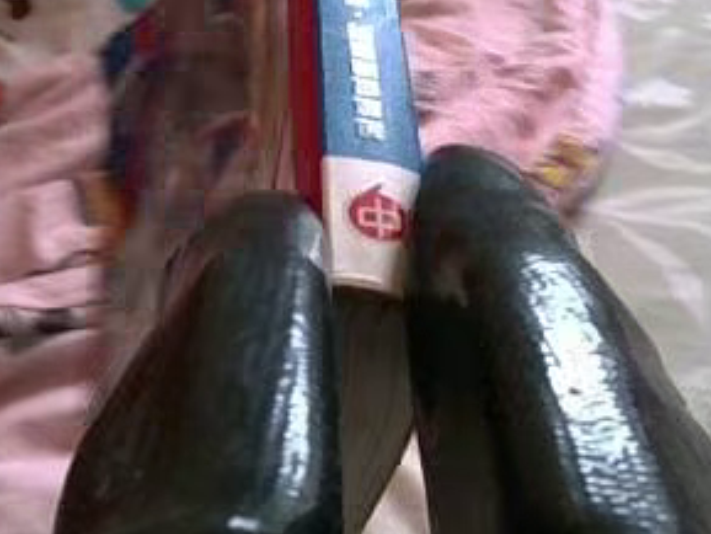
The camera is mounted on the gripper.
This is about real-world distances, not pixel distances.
[request] how far apart the spot at pixel (414, 235) and the spot at pixel (237, 284)
[reply] 0.025 m
[request] So which is further, the thin book at (330, 8) or the spot at pixel (414, 235)?
[reply] the thin book at (330, 8)
[request] Quick one: depth of the spot at pixel (6, 45)?
[reply] 0.746 m
[request] What's the camera's distance to the spot at pixel (535, 328)?
[reply] 0.066 m
[request] Is the spot at pixel (444, 30) less than 0.52 m from the camera? (yes/no)
[reply] no
[request] Work out how far the spot at pixel (269, 252) is from the camera's viewpoint.
[reply] 0.074 m
